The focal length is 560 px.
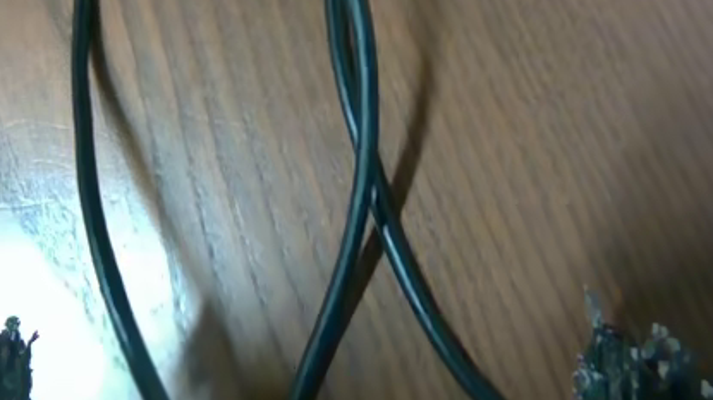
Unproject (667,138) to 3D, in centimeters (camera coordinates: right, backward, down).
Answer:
(7.7, -14.9, -1.6)

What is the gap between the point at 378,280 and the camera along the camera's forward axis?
0.457 feet

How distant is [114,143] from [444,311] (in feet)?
0.310

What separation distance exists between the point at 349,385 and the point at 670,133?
102 mm

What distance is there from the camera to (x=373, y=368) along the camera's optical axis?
5.34 inches

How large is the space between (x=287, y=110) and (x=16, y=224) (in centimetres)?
7.7

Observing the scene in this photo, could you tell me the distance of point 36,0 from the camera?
147 millimetres

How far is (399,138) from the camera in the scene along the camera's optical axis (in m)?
0.145

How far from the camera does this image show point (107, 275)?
134 mm

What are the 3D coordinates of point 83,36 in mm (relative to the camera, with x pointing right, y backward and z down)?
(-76, -145, -45)

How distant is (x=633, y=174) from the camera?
0.147 meters

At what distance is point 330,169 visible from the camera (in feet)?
0.469

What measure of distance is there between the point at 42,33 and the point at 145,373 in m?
0.097

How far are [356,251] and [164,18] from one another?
0.272 ft

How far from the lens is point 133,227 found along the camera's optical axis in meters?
0.137

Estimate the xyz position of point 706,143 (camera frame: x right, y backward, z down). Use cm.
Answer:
(8.7, -14.9, -1.4)

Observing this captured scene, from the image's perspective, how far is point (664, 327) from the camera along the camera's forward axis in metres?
0.141

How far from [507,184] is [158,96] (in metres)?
0.093
